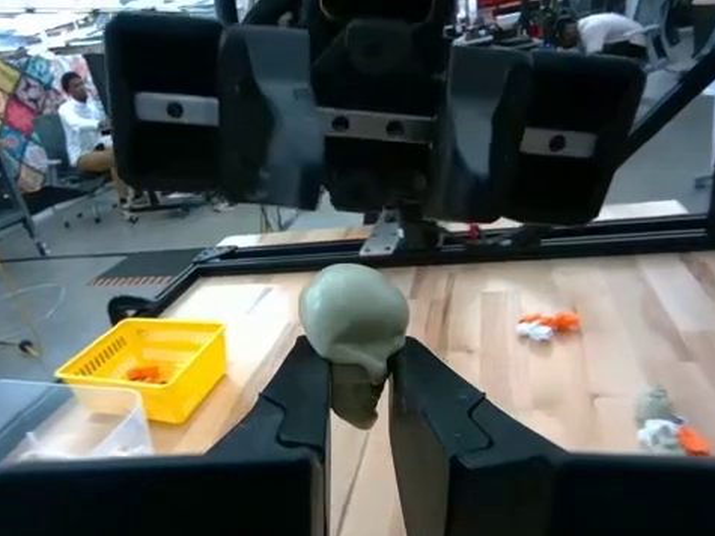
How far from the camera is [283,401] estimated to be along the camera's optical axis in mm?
73

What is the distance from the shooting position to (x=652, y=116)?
563 millimetres

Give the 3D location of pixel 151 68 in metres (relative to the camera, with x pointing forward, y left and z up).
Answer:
(0.163, 0.072, 0.069)

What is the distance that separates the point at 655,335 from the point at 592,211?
35.1 centimetres

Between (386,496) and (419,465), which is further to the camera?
(386,496)

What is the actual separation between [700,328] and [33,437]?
65.7 centimetres

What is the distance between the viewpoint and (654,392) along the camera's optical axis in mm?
387

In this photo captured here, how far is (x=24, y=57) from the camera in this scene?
15.378ft

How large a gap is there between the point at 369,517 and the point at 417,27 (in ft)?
1.009

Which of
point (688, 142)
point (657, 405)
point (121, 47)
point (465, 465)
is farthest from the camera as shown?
point (688, 142)

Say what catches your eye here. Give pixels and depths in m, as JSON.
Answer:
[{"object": "grey-tan skull", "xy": [354, 318], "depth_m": 0.092}]

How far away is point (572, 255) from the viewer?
0.645m

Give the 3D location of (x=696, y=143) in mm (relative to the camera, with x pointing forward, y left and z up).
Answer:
(3450, -2248, 828)

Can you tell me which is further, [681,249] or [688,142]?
[688,142]

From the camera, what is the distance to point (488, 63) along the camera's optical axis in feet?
0.526

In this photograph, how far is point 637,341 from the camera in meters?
0.475

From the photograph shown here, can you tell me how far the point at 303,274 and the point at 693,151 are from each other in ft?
11.591

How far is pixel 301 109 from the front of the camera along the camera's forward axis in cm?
13.8
